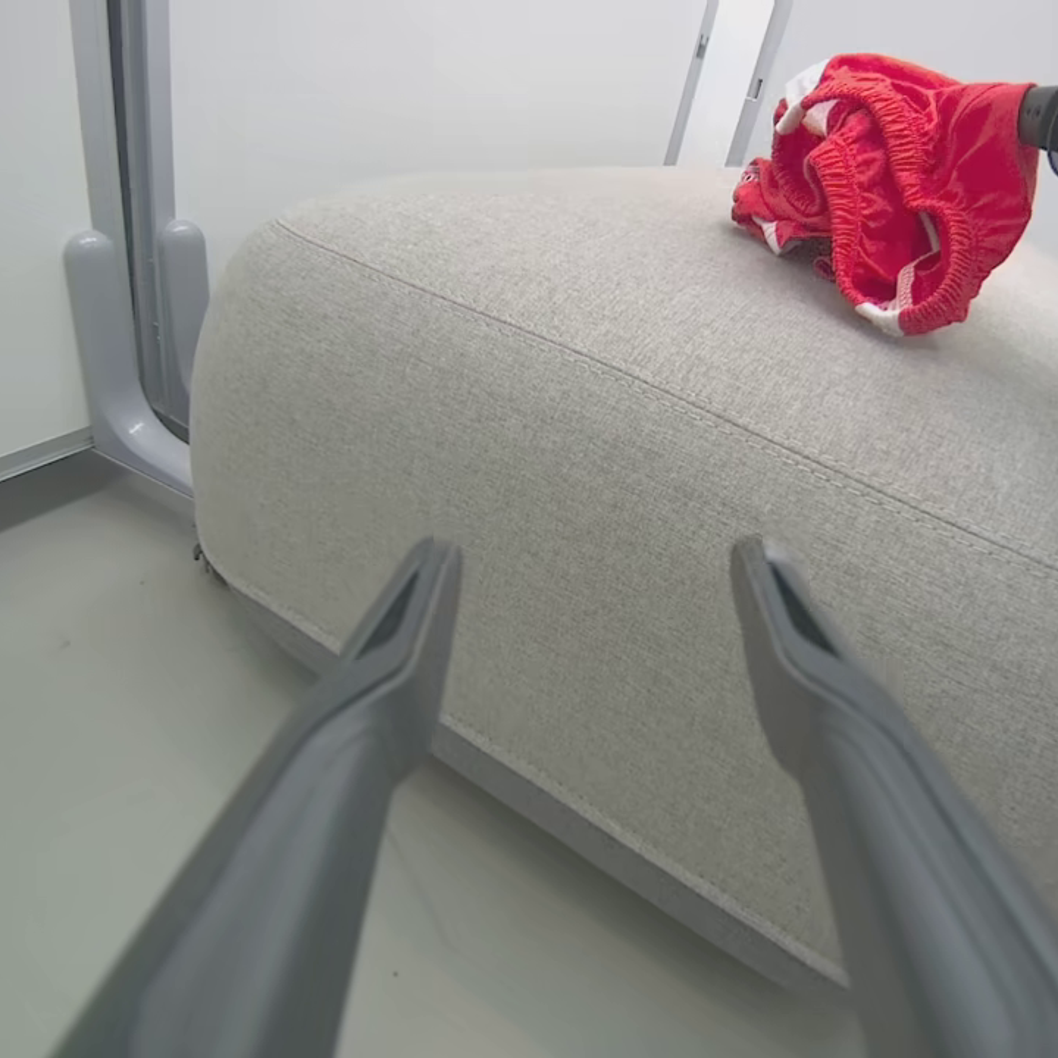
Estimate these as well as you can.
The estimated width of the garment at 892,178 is 13.3 cm.
